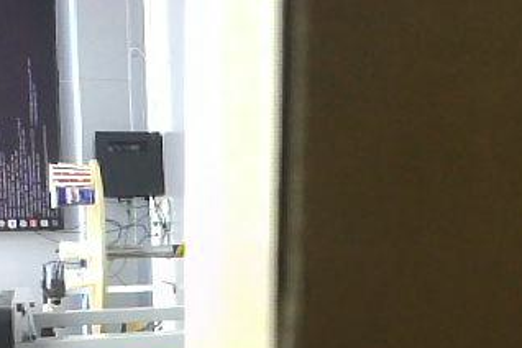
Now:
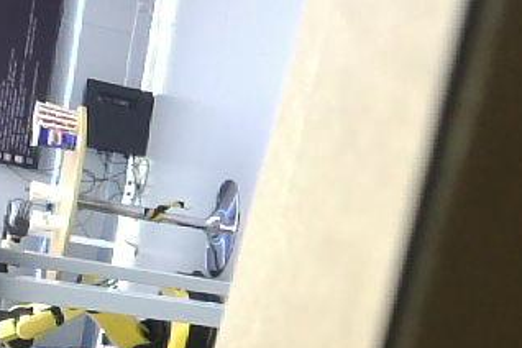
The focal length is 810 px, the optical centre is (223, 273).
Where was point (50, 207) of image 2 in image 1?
[83, 264]
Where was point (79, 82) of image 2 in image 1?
[87, 137]
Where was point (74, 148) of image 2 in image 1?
[94, 202]
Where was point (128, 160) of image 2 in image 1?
[149, 201]
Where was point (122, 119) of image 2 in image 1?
[135, 163]
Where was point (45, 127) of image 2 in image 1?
[61, 187]
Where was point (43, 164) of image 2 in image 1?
[68, 224]
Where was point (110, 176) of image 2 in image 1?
[135, 221]
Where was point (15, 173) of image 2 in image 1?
[43, 237]
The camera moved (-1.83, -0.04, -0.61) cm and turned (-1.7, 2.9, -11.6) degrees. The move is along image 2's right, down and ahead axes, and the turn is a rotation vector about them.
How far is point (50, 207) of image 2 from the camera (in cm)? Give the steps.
Match in image 1: (83, 264)
Lens distortion: small
Without the rotation = (83, 264) rotated by (1.7, -2.9, 11.6) degrees = (48, 207)
Shift in x = 48 - 50 = -2 px, too small to triangulate
Depth by eye ≈ 561.1 cm
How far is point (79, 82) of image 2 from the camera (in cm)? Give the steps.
Match in image 1: (87, 137)
Lens distortion: small
Without the rotation = (87, 137) rotated by (1.7, -2.9, 11.6) degrees = (77, 82)
Shift in x = 77 - 79 = -2 px, too small to triangulate
Depth by eye ≈ 587.4 cm
